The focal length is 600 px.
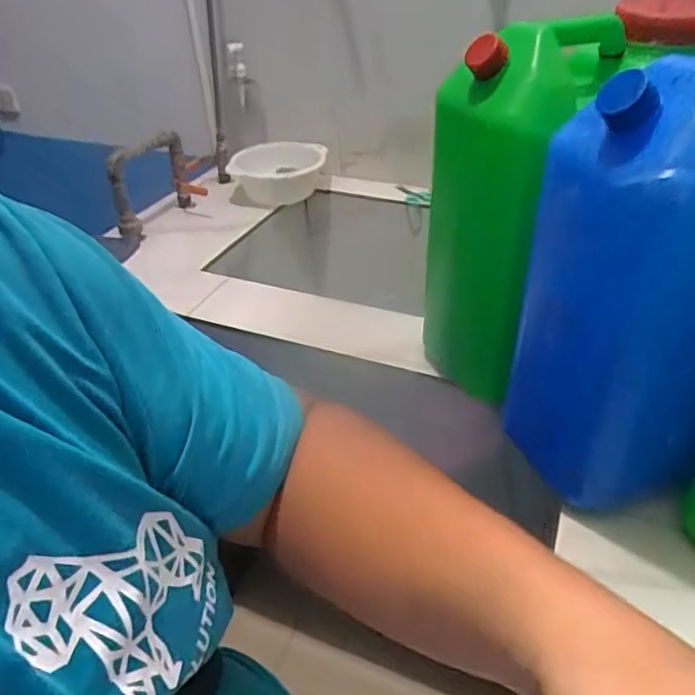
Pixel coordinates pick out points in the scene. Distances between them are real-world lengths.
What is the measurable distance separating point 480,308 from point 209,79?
89.4cm

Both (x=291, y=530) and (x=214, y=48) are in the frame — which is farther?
(x=214, y=48)

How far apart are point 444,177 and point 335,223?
2.171ft

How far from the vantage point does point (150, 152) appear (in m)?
1.236

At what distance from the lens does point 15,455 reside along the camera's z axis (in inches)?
8.24

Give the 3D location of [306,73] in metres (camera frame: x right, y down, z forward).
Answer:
(-0.090, -0.601, 1.306)

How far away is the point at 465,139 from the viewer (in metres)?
0.676

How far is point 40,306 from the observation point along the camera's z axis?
236 mm

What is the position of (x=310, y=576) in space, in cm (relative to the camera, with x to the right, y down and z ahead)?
(-2.1, 12.7, 33.0)

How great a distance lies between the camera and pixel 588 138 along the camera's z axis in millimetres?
470

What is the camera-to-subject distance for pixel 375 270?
1.452 m

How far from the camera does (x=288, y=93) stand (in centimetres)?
134.4

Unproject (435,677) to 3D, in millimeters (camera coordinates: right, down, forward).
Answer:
(198, 748, 1348)

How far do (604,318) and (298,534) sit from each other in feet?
1.310

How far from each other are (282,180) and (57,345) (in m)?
1.094

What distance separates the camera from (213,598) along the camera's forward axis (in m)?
0.301

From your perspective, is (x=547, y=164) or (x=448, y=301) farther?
(x=448, y=301)

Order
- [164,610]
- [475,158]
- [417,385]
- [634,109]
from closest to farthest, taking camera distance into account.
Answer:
[164,610] < [634,109] < [475,158] < [417,385]

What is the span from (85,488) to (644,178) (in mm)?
415

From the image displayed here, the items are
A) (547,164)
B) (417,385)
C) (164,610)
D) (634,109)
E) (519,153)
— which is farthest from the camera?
(417,385)

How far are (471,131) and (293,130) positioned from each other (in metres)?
0.837

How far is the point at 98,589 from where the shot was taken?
228 mm

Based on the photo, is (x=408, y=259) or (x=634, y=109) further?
(x=408, y=259)
